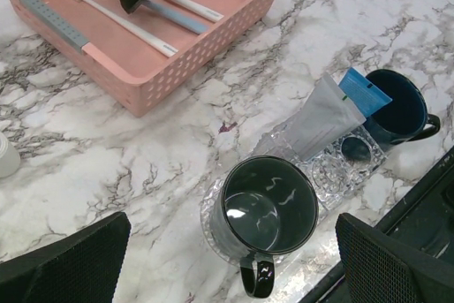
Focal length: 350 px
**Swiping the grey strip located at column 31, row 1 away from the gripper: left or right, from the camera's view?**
left

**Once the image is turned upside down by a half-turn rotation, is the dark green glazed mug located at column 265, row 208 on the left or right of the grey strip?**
left

